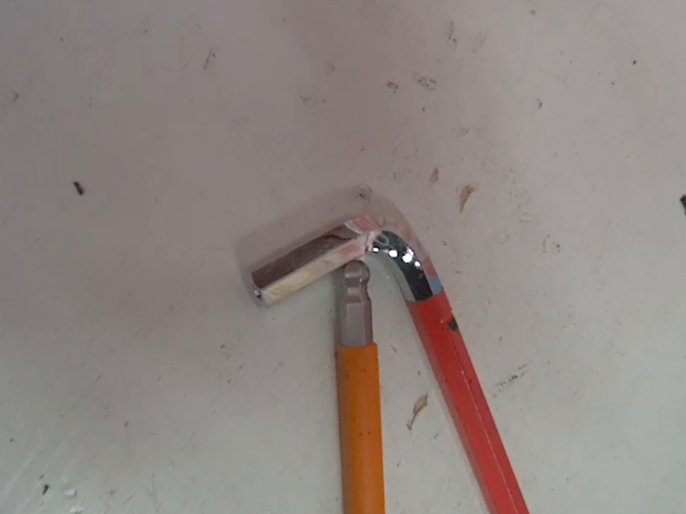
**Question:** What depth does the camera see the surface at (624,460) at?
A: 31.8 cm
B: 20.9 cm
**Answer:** B

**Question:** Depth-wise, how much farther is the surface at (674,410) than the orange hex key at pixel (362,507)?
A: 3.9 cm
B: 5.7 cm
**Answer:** B

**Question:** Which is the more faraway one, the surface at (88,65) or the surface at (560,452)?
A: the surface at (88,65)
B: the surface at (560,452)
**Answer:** B

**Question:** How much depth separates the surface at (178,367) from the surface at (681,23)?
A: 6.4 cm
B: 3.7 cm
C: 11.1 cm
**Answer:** A

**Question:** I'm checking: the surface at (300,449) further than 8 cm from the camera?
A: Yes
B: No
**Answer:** A

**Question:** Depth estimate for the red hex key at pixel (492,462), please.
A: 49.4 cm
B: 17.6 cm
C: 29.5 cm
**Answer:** B

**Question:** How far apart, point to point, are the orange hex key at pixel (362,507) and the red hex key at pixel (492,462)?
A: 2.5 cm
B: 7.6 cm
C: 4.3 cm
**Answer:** C

